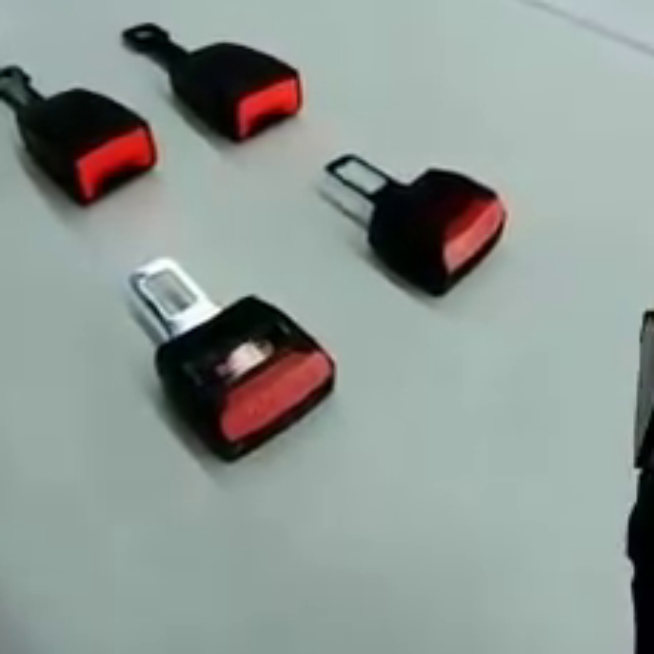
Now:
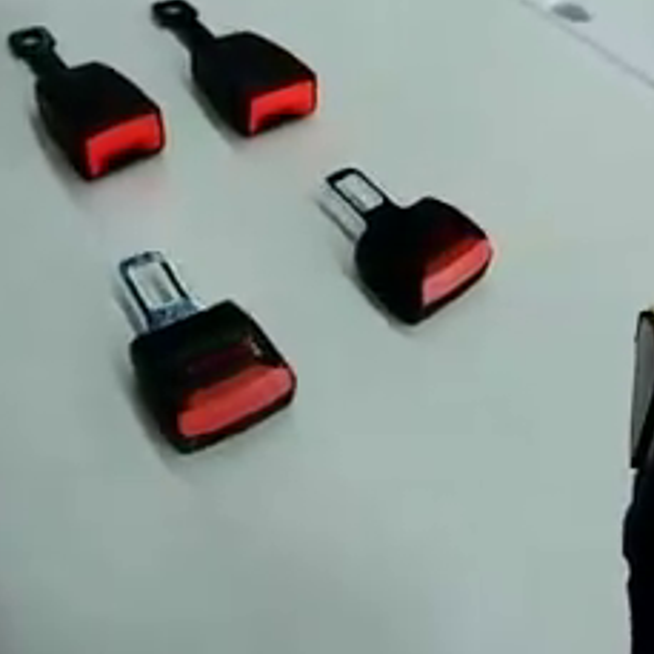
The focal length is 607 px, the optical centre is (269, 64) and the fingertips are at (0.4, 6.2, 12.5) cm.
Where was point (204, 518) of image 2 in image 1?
[247, 519]
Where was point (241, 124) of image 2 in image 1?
[230, 129]
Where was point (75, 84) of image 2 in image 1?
[58, 111]
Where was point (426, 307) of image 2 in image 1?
[451, 274]
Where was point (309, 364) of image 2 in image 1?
[342, 347]
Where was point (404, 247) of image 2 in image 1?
[414, 217]
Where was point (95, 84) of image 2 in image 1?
[79, 107]
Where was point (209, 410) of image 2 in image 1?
[247, 409]
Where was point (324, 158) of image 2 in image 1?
[317, 151]
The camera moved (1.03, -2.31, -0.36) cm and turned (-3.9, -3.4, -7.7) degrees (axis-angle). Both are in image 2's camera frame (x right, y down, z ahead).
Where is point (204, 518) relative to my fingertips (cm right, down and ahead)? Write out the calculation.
In image 1: (247, 519)
Lens distortion: too large to triangulate
Depth by eye ≈ 17.0 cm
Right of the camera ≈ -2.3 cm
Down from the camera ≈ 16.1 cm
From the fingertips = (right, down, depth) - fingertips = (-2.3, 16.1, 17.0) - (0.4, 6.2, 12.5) = (-2.7, 9.9, 4.5) cm
If I closed now, would that point be between the fingertips? no
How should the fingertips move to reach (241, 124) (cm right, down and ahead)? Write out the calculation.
In image 1: (230, 129)
Lens distortion: small
Corrected for the turn = (230, 129) rotated by (3.9, 3.4, 7.7) degrees = (261, 84)
Shift in y = 84 - 124 = -40 px
Pixels from centre = 84 - 64 = 20 px
Depth = (focal length * move down - pixels from centre * move ahead) / shift = (607 * (-2.31) - 20 * (-0.36)) / (-40) = (-1402.17 - (-7.2)) / (-40) = -1394.97 / (-40) = 34.9 cm
Right of the camera = (x - centre x) * depth / focal length = (241 - 269) * 34.9 / 607 = -1.6 cm
Down from the camera = (y - centre y) * depth / focal length = (124 - 64) * 34.9 / 607 = 3.4 cm
From the fingertips = (right, down, depth) - fingertips = (-1.6, 3.4, 34.9) - (0.4, 6.2, 12.5) = (-2.0, -2.8, 22.4) cm
If I closed now, would that point be between the fingertips? no
